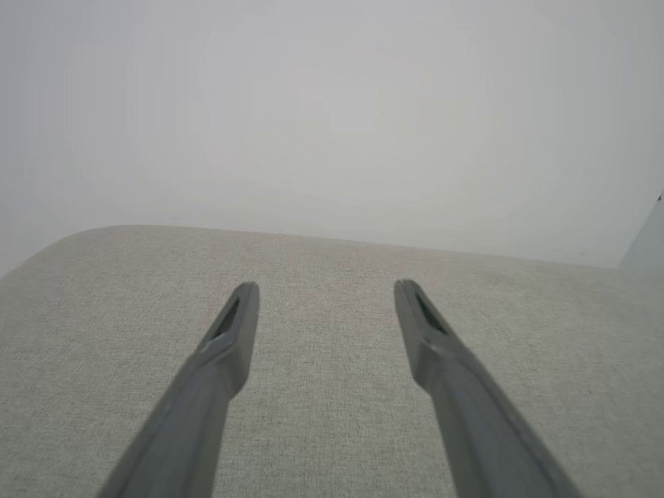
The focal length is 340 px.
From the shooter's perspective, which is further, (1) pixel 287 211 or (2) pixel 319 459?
(1) pixel 287 211

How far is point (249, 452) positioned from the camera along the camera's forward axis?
0.703ft

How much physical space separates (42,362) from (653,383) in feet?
1.656

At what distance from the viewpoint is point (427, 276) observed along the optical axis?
1.361ft

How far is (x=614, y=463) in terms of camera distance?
9.09 inches

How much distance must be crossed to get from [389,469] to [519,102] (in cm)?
59.6

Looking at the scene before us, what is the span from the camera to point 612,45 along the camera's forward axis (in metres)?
0.528

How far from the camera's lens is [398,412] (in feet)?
0.806

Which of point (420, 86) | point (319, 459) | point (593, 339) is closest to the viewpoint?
point (319, 459)

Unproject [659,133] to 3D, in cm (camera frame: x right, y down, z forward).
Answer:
(60.6, -21.4, 61.2)

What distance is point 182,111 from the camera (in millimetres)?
548

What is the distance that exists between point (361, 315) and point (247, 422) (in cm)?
14.3

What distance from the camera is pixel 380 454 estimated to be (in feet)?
0.724

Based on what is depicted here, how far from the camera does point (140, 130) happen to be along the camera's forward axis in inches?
22.03

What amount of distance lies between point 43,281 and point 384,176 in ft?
1.685

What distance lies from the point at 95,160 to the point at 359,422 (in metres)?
0.615

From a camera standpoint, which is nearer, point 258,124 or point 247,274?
point 247,274

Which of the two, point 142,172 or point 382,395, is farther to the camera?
point 142,172

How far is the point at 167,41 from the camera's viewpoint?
49.5 centimetres

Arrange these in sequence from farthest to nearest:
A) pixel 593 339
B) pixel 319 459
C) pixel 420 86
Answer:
pixel 420 86 > pixel 593 339 > pixel 319 459

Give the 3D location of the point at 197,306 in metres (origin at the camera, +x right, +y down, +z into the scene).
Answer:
(-0.128, 0.054, 0.325)

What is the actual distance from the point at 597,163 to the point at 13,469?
2.849ft

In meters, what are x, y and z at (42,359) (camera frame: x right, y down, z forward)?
(-0.228, 0.087, 0.262)
